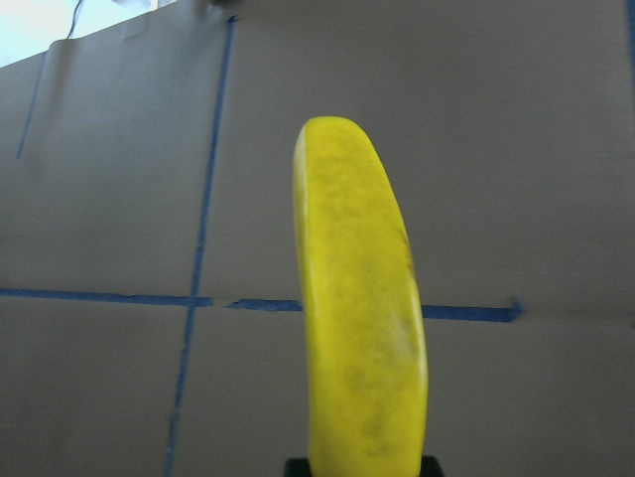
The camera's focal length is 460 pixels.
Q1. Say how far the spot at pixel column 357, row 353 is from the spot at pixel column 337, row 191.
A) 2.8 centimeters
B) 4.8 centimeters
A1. B

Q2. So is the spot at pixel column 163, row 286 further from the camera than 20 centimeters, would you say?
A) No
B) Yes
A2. B

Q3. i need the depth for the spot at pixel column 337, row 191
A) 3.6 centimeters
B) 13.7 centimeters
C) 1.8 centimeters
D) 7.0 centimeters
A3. B

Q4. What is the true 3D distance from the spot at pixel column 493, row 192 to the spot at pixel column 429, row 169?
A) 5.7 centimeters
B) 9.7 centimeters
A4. A

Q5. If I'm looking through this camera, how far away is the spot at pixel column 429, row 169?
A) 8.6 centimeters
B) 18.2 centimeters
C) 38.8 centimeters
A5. C

